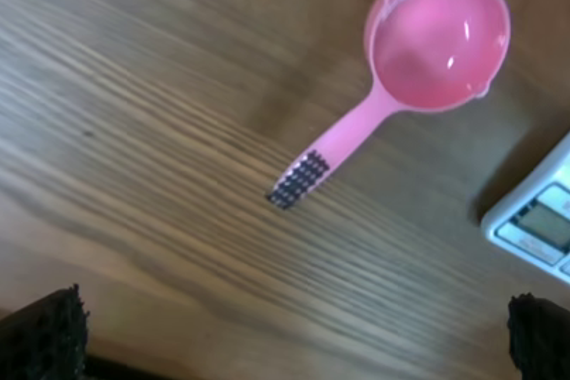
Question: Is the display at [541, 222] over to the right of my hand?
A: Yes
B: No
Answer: A: Yes

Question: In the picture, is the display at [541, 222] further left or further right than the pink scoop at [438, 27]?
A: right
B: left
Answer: A: right

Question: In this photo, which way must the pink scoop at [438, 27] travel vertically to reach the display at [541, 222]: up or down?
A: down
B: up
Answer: A: down

